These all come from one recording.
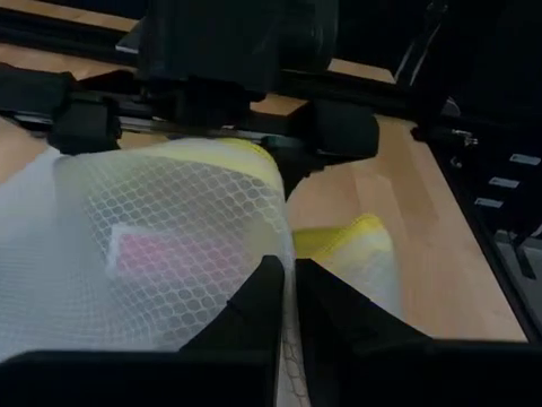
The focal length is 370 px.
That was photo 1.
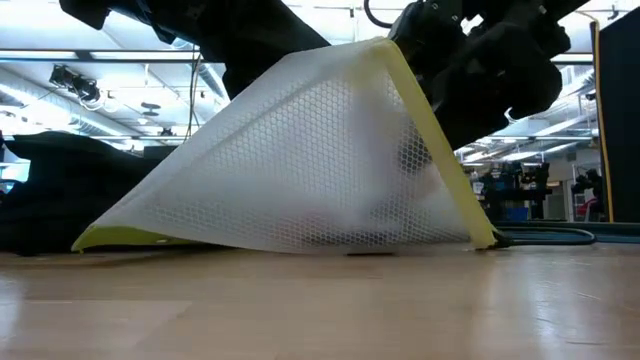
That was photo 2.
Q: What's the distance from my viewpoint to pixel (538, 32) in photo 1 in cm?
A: 49.0
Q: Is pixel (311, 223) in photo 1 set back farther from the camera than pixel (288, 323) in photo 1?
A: yes
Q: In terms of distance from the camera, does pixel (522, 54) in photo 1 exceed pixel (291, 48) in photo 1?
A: yes
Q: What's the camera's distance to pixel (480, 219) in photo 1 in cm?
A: 40.9
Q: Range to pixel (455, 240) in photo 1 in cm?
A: 37.6
